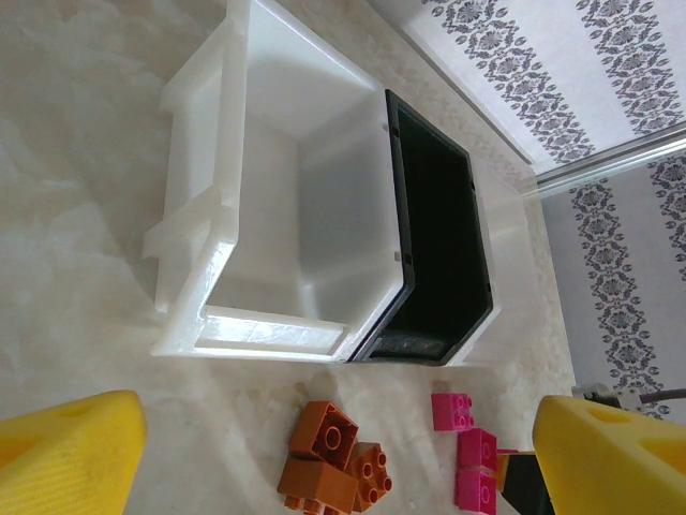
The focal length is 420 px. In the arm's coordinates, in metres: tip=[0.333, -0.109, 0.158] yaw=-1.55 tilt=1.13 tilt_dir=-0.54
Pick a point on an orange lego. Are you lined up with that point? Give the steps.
Orange lego: pixel (366, 467)
Spot straight below the gripper: (95, 428)
Gap right in the picture ≈ 0.159 m
Gap up in the picture ≈ -0.018 m
Picture right, in the arm's axes = (cos(yaw), sin(yaw)) = (cos(-1.55), sin(-1.55)) = (0.021, -1.000)
Picture up, in the arm's axes = (-sin(yaw), cos(yaw)) = (1.000, 0.021)
Move = gap right · picture right + gap up · picture up = 0.159 · (0.021, -1.000) + (-0.018) · (1.000, 0.021) = (-0.015, -0.159) m
New position = tip + move = (0.333, -0.109) + (-0.015, -0.159) = (0.318, -0.268) m
Length of the move = √((-0.015)² + (-0.159)²) = 0.160 m
Lined up (within 0.02 m)? 0.160 ≥ 0.02, so no
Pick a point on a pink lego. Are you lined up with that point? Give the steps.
Pink lego: pixel (451, 415)
Spot straight below the gripper: (95, 428)
Gap right in the picture ≈ 0.275 m
Gap up in the picture ≈ 0.019 m
Picture right, in the arm's axes = (cos(yaw), sin(yaw)) = (cos(-1.55), sin(-1.55)) = (0.021, -1.000)
Picture up, in the arm's axes = (-sin(yaw), cos(yaw)) = (1.000, 0.021)
Move = gap right · picture right + gap up · picture up = 0.275 · (0.021, -1.000) + 0.019 · (1.000, 0.021) = (0.025, -0.275) m
New position = tip + move = (0.333, -0.109) + (0.025, -0.275) = (0.358, -0.384) m
Length of the move = √(0.025² + (-0.275)²) = 0.276 m
Lined up (within 0.02 m)? 0.276 ≥ 0.02, so no
